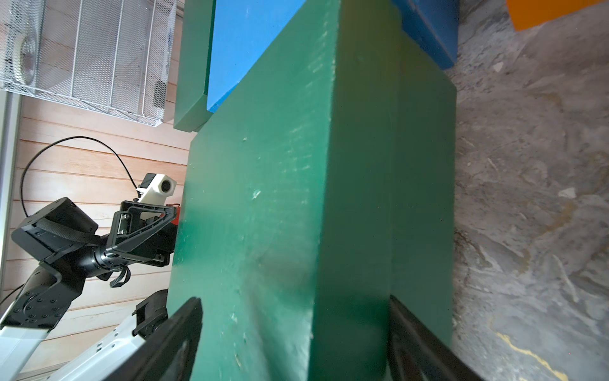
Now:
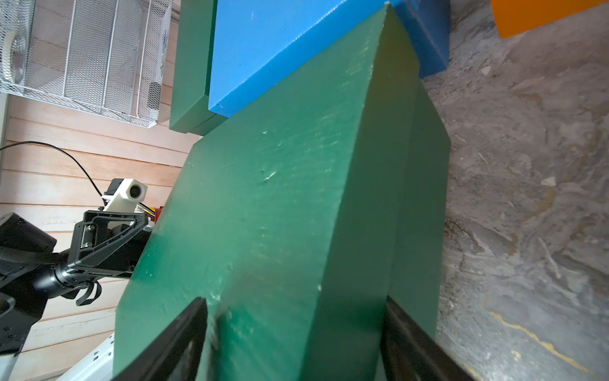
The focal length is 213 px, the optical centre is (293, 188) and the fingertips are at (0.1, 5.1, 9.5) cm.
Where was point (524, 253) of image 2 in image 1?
[536, 272]
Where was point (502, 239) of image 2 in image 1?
[513, 255]
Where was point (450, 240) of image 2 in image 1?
[455, 252]
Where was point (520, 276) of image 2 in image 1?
[531, 296]
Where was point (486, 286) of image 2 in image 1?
[493, 305]
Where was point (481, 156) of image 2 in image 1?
[490, 162]
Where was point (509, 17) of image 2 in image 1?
[525, 7]
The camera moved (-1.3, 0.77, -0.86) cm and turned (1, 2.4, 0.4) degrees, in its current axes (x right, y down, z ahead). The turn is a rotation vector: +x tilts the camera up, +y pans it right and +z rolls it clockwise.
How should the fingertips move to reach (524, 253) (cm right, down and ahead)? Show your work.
Same point in image 1: (536, 272)
Lens distortion: small, but non-square pixels can throw off triangulation
Estimated depth ≈ 14.4 cm
Right of the camera ≈ 15.7 cm
Down from the camera ≈ 4.1 cm
Offset = (right, down, depth) - fingertips = (15.7, 4.1, 14.4) - (0.1, 5.1, 9.5) = (15.6, -1.0, 4.9) cm
Is that point where the fingertips would close? no
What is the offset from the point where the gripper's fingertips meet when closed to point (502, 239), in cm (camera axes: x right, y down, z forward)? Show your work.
Same point in image 1: (513, 255)
Lens distortion: small, but non-square pixels can throw off triangulation
Estimated depth ≈ 15.2 cm
Right of the camera ≈ 15.0 cm
Down from the camera ≈ 3.4 cm
Offset = (right, down, depth) - fingertips = (15.0, 3.4, 15.2) - (0.1, 5.1, 9.5) = (14.9, -1.7, 5.7) cm
Is that point where the fingertips would close? no
